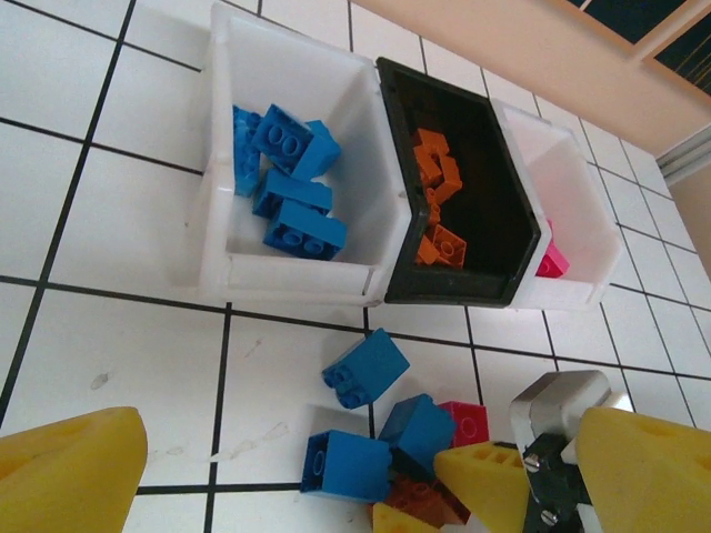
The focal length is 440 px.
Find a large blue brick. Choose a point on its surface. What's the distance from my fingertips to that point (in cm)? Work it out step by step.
Where the fingertips would meet: at (360, 429), depth ≈ 9.4 cm
Large blue brick: at (418, 430), depth ≈ 26.8 cm
Ahead = object depth − fingertip depth = 26.8 − 9.4 = 17.4 cm
Right of the fingertips ≈ 3.8 cm
Down from the fingertips ≈ 6.4 cm
Distance = √(ahead² + right² + down²) = √(17.4² + 3.8² + 6.4²) = 18.9 cm
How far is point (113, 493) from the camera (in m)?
0.084
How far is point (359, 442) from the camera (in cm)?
24.6
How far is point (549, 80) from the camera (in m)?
0.621
